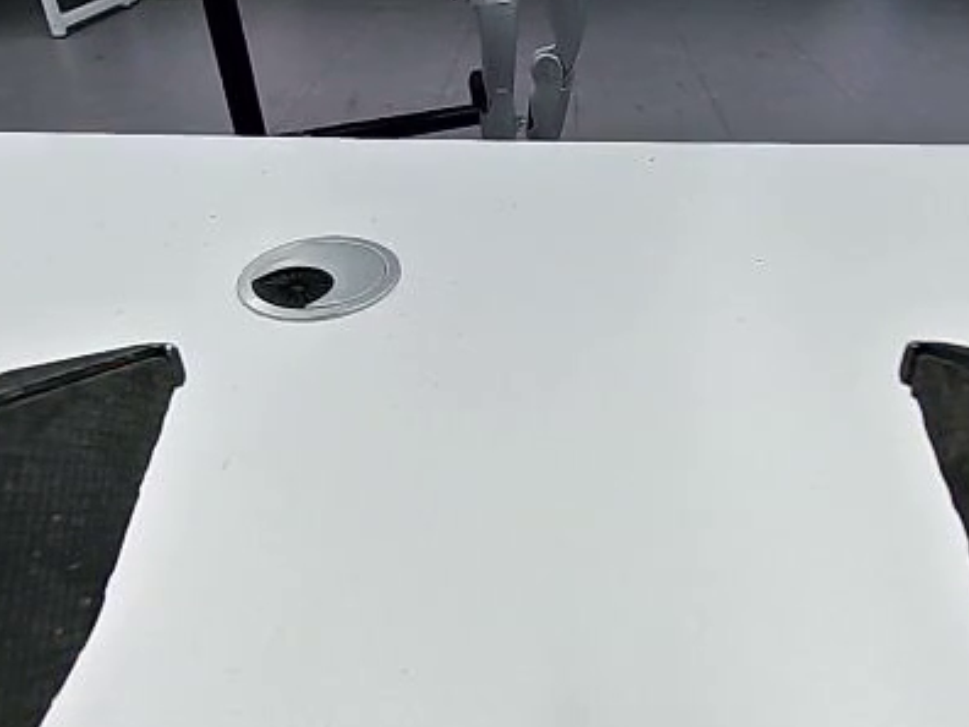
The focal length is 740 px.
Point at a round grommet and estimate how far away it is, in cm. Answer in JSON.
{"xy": [307, 280], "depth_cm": 28.1}
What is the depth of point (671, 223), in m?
0.32
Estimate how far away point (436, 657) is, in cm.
16.1
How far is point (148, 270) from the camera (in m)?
0.29
